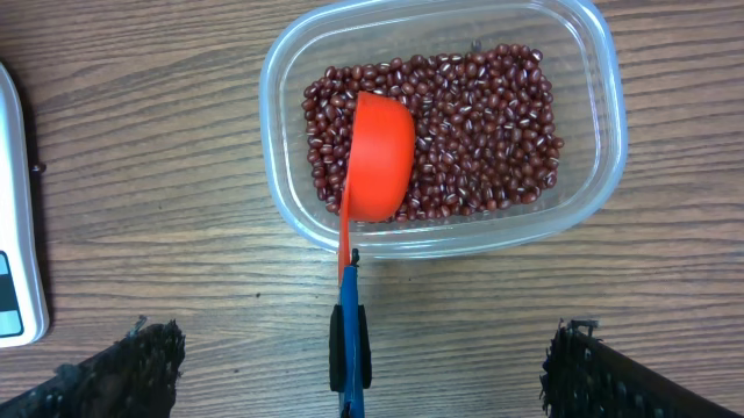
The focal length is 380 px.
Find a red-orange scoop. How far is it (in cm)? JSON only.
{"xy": [384, 139], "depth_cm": 16.3}
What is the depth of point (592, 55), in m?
0.166
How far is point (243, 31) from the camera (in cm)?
25.0
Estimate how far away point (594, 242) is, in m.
0.230
